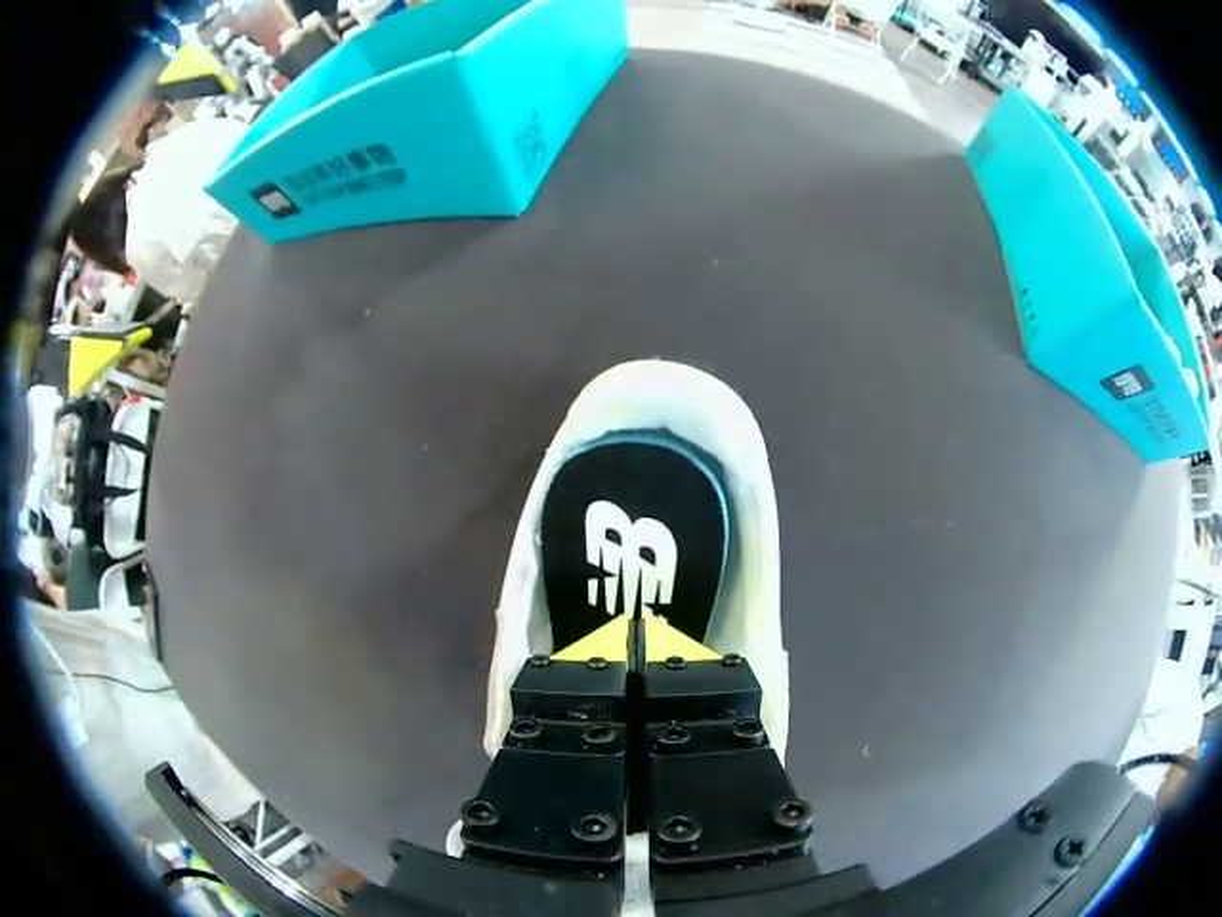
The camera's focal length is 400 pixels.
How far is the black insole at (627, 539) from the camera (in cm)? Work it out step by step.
Real size ≈ 5.8 cm
Endpoints: (540, 545), (729, 532)
Size in pixels = √((729 - 540)² + (545 - 532)²) = 189 px
Distance = focal length × real size / size in pixels = 400 × 5.8 / 189 = 12.3 cm
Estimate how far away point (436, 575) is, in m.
0.207
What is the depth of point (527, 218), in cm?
23.5
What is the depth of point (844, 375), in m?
0.210
